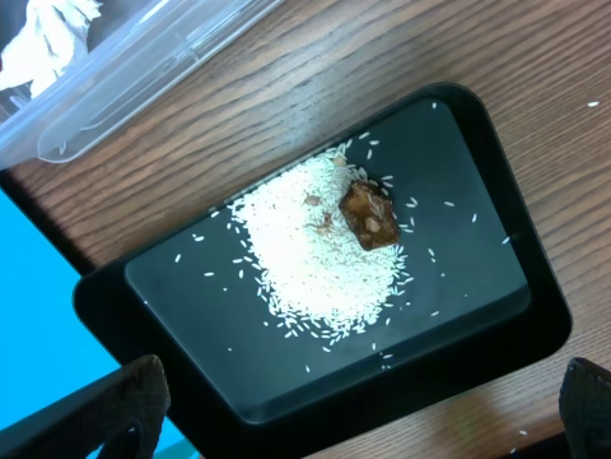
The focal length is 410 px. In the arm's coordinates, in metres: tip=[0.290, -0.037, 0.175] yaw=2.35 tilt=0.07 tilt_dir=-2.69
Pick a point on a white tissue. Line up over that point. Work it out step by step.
White tissue: at (50, 43)
Spot straight below the gripper: (357, 188)
Error right in the image ≈ -0.162 m
Error up in the image ≈ 0.080 m
Image right, in the arm's axes = (cos(yaw), sin(yaw)) = (cos(2.35), sin(2.35)) = (-0.703, 0.711)
Image up, in the arm's axes = (-sin(yaw), cos(yaw)) = (-0.711, -0.703)
Move = error right × image right + error up × image up = -0.162 × (-0.703, 0.711) + 0.080 × (-0.711, -0.703) = (0.057, -0.171) m
New position = tip + move = (0.290, -0.037) + (0.057, -0.171) = (0.347, -0.208) m
Distance to move = √(0.057² + (-0.171)²) = 0.180 m
Lined up before moving (within 0.02 m)? 0.180 ≥ 0.02, so no
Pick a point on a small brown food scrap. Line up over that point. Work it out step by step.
Small brown food scrap: at (367, 209)
Spot straight below the gripper: (357, 188)
Error right in the image ≈ 0.006 m
Error up in the image ≈ -0.011 m
Image right, in the arm's axes = (cos(yaw), sin(yaw)) = (cos(2.35), sin(2.35)) = (-0.703, 0.711)
Image up, in the arm's axes = (-sin(yaw), cos(yaw)) = (-0.711, -0.703)
Move = error right × image right + error up × image up = 0.006 × (-0.703, 0.711) + (-0.011) × (-0.711, -0.703) = (0.004, 0.012) m
New position = tip + move = (0.290, -0.037) + (0.004, 0.012) = (0.294, -0.025) m
Distance to move = √(0.004² + 0.012²) = 0.013 m
Lined up before moving (within 0.02 m)? 0.013 < 0.02, so yes
